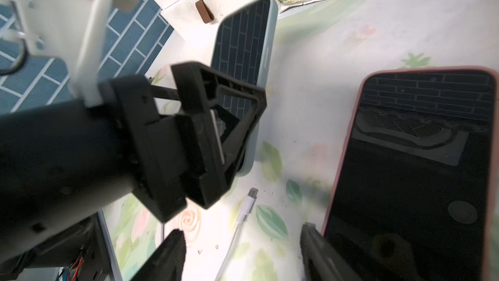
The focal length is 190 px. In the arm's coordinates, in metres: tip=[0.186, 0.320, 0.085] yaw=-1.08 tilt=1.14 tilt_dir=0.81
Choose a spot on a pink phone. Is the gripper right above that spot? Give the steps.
Pink phone: at (406, 227)
Going straight down, the gripper lands at: (292, 244)
Offset right in the picture ~ 0.074 m
Offset up in the picture ~ 0.006 m
Picture right, in the arm's axes = (cos(yaw), sin(yaw)) = (cos(-1.08), sin(-1.08)) = (0.471, -0.882)
Picture up, in the arm's axes = (-sin(yaw), cos(yaw)) = (0.882, 0.471)
Move = offset right * picture right + offset up * picture up = 0.074 * (0.471, -0.882) + 0.006 * (0.882, 0.471) = (0.040, -0.062) m
Target = tip + move = (0.186, 0.320) + (0.040, -0.062) = (0.226, 0.258) m
Length of the move = sqrt(0.040**2 + (-0.062)**2) = 0.074 m
Lined up (within 0.02 m)? 0.074 >= 0.02, so no
